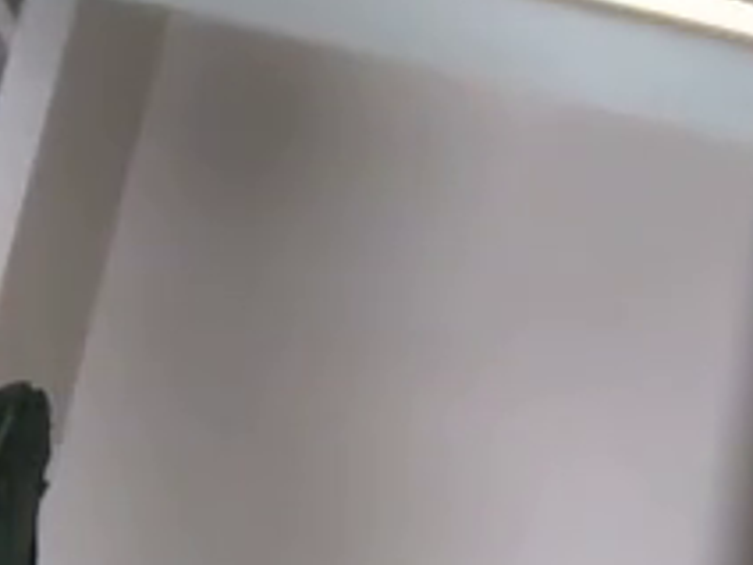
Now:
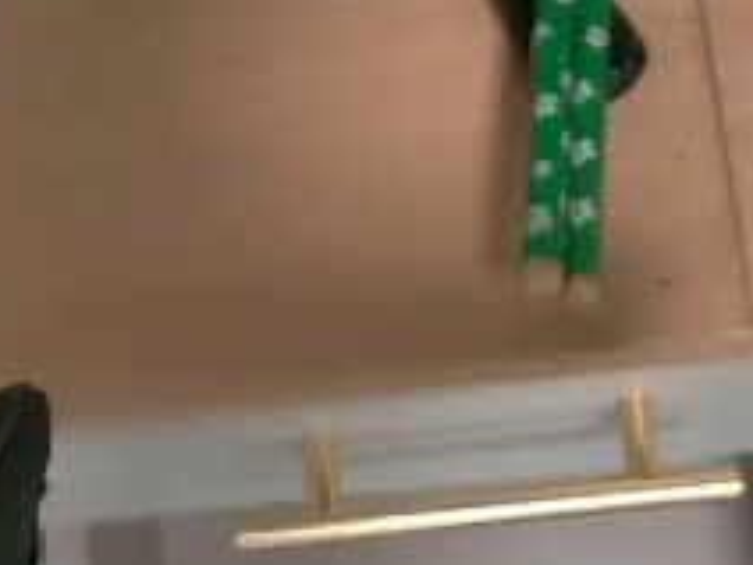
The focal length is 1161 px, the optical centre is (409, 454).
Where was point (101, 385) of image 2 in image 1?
out of view
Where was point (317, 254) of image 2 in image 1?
out of view
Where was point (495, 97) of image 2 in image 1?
out of view
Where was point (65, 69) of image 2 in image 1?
out of view
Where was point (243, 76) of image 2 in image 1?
out of view
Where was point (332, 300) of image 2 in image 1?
out of view
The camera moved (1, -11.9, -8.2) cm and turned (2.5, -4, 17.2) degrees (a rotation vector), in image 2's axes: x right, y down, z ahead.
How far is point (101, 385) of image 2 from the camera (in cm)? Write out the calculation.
In image 1: out of view, so can't triangulate
Depth by eye ≈ 23.5 cm
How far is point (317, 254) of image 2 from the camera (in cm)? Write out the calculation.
In image 1: out of view, so can't triangulate
Depth by eye ≈ 23.9 cm
